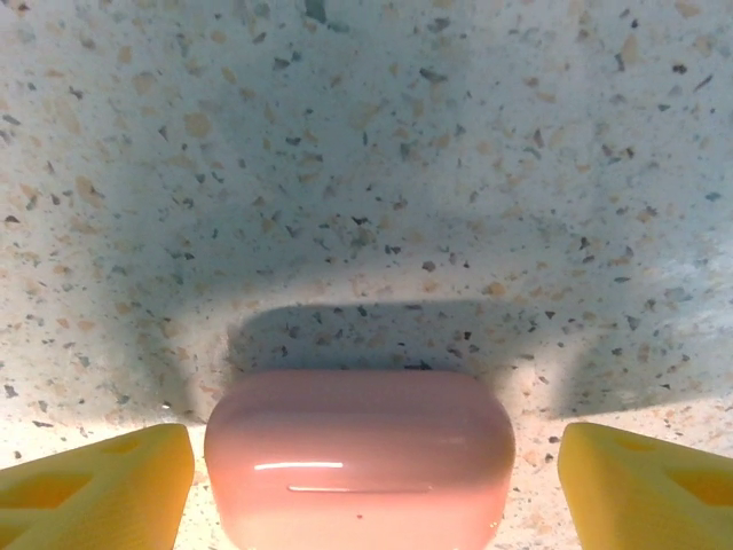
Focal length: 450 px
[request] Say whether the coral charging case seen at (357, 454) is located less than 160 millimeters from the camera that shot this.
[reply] yes
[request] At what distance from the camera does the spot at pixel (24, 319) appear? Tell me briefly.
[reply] The spot at pixel (24, 319) sits about 90 millimeters away.
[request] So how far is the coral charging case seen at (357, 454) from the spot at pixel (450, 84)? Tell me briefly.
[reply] 65 millimeters or so.
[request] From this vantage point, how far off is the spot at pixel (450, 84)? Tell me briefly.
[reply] Depth: 74 millimeters.
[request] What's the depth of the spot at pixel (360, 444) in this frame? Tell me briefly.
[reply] About 79 millimeters.
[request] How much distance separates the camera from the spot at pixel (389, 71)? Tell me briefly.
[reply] Maybe 73 millimeters.
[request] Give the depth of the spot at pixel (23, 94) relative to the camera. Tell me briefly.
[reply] It's roughly 74 millimeters from the lens.
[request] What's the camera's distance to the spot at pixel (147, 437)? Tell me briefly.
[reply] 83 millimeters from the camera.
